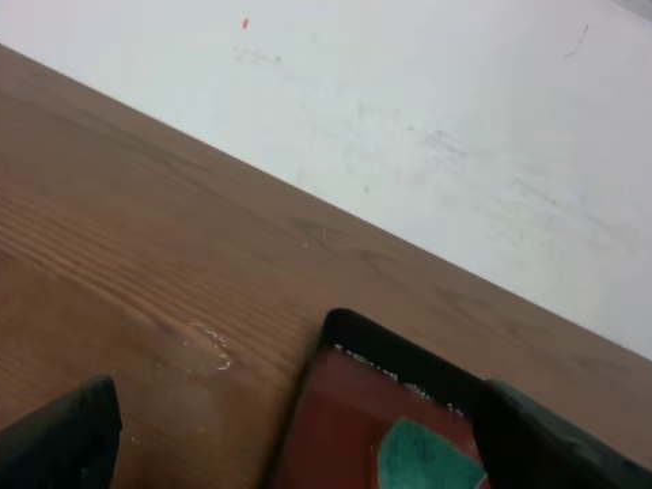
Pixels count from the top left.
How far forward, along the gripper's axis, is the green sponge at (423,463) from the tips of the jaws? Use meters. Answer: 0.112
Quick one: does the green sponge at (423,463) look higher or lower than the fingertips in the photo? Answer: lower
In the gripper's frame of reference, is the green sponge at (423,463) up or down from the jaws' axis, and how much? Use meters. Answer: down: 0.167
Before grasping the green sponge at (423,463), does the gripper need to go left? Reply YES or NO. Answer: NO
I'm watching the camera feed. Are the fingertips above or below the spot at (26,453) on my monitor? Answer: above
